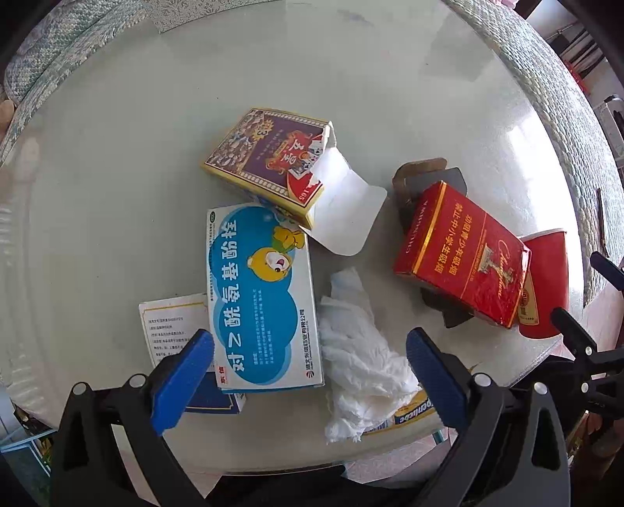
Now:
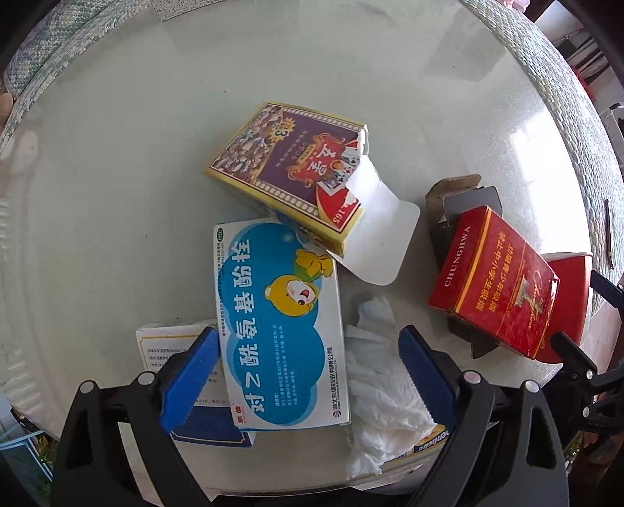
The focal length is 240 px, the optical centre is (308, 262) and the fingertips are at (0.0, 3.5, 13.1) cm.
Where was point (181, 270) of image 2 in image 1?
[181, 252]
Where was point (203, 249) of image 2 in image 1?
[198, 233]
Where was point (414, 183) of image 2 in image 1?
[389, 171]
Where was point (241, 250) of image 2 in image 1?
[229, 229]
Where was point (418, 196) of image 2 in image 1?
[387, 181]
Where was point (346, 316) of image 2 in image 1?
[320, 284]
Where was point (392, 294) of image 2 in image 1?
[365, 269]
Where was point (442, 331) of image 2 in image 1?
[419, 306]
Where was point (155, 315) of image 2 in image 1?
[155, 294]
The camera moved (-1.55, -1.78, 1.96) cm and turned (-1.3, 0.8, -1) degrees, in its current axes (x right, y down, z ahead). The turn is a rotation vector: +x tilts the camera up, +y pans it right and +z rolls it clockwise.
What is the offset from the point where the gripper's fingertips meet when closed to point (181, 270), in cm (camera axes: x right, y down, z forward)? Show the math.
In image 1: (181, 252)
Lens distortion: too large to triangulate
Depth by eye ≈ 13.7 cm
Right of the camera ≈ -8.1 cm
Down from the camera ≈ 0.5 cm
From the fingertips = (right, down, depth) − fingertips = (-8.1, 0.5, 13.7) − (0.0, 3.5, 13.1) = (-8.1, -3.0, 0.6) cm
Between the fingers? no
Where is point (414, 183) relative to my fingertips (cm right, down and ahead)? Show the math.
In image 1: (389, 171)
Lens distortion: too large to triangulate
Depth by eye ≈ 14.0 cm
Right of the camera ≈ 6.9 cm
Down from the camera ≈ -5.2 cm
From the fingertips = (right, down, depth) − fingertips = (6.9, -5.2, 14.0) − (0.0, 3.5, 13.1) = (6.9, -8.7, 0.9) cm
Between the fingers? no
